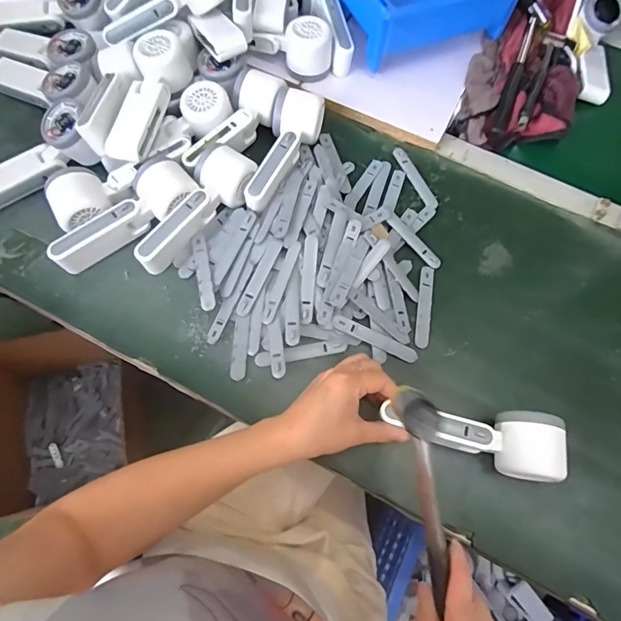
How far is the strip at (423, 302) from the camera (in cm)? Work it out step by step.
Opposite edges: (428, 266), (421, 349)
Actual span ~ 8.7 cm
Span in the image = sqrt((428 - 421)**2 + (349 - 266)**2) = 83 px
Focal length ~ 440 px
Depth = focal length * actual span / span in the image = 440 * 8.7 / 83 = 46.1 cm
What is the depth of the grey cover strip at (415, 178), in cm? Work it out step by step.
Opposite edges: (395, 147), (435, 209)
Actual span ~ 9.2 cm
Span in the image = sqrt((435 - 395)**2 + (209 - 147)**2) = 74 px
Depth = focal length * actual span / span in the image = 440 * 9.2 / 74 = 54.7 cm
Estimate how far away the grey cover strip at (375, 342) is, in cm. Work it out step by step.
Opposite edges: (332, 319), (417, 358)
Actual span ~ 9.7 cm
Span in the image = sqrt((417 - 332)**2 + (358 - 319)**2) = 94 px
Depth = focal length * actual span / span in the image = 440 * 9.7 / 94 = 45.4 cm
